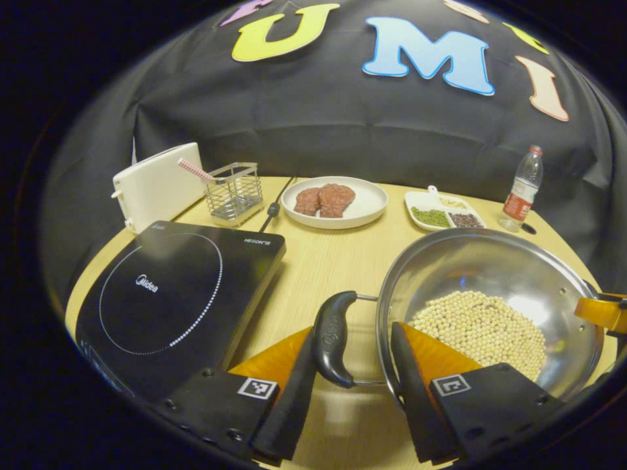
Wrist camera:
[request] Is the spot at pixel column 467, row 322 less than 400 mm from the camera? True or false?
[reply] true
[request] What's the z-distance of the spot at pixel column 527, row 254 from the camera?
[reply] ~163 mm
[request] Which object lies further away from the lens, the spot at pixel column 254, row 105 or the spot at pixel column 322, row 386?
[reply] the spot at pixel column 254, row 105
